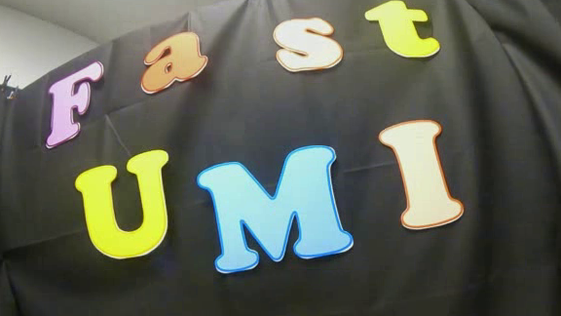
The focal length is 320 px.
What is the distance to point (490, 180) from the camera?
697 millimetres

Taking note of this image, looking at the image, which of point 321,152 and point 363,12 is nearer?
point 321,152

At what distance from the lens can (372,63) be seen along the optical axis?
84.7 centimetres

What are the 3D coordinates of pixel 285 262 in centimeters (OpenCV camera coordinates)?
(1.2, 28.0, 70.3)

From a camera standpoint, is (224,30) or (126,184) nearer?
(126,184)

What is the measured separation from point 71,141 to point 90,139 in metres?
0.09

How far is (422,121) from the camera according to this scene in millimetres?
774

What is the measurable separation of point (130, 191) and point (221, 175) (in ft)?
0.89

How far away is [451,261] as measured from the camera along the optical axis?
65.4 centimetres

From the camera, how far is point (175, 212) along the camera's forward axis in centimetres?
76.9

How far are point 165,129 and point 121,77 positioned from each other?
31.8 cm

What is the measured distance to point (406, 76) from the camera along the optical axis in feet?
2.70

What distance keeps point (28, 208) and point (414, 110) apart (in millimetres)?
1235

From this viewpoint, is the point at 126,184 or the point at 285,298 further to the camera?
the point at 126,184

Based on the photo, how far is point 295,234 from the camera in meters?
0.72

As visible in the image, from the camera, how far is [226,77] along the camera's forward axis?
2.866 feet

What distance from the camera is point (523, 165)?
663 mm

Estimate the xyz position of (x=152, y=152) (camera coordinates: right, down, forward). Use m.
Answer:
(-0.352, -0.033, 0.823)

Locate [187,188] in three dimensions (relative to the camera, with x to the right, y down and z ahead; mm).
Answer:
(-240, 82, 783)

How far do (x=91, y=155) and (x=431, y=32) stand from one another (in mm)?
1146

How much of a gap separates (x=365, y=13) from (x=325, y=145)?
1.869ft
